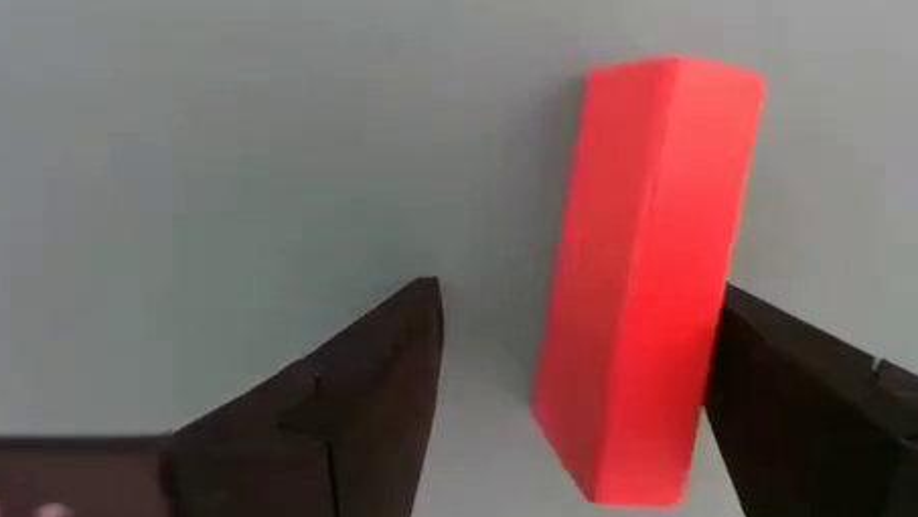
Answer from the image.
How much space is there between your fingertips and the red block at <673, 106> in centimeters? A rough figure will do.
4
